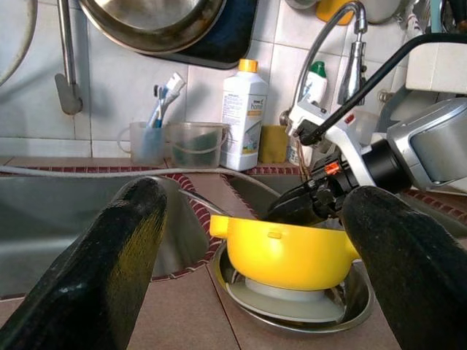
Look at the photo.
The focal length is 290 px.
Question: From this vantage point, how far off is the bowl near (281,255)? A rough figure will do. Tell me briefly.
Answer: The camera is separated from the bowl near (281,255) by 21 cm.

